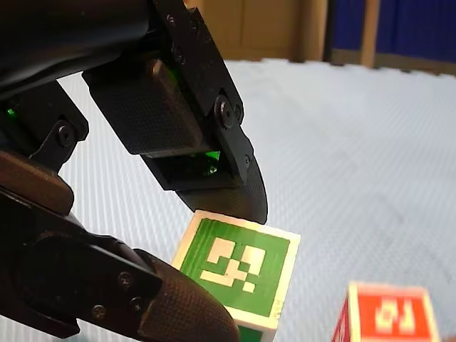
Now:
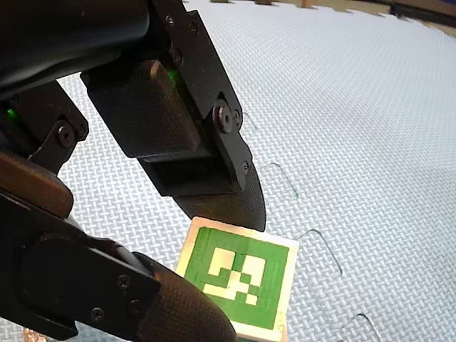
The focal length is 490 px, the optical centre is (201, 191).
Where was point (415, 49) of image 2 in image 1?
out of view
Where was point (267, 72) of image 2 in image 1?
[351, 128]
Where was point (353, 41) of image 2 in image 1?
[419, 101]
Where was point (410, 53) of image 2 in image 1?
out of view
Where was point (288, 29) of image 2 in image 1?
[361, 91]
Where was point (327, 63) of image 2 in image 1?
[400, 120]
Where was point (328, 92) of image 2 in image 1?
[406, 146]
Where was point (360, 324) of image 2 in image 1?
out of view
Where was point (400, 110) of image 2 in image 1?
out of view
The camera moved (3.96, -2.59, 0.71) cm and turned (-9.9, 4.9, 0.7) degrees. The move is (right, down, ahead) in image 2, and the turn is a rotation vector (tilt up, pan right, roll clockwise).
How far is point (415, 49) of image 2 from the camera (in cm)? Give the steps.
Same point in image 1: out of view, so can't triangulate
Estimated depth ≈ 47.5 cm
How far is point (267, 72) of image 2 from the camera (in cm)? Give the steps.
Same point in image 1: (351, 128)
Lens distortion: too large to triangulate
Estimated depth ≈ 37.9 cm
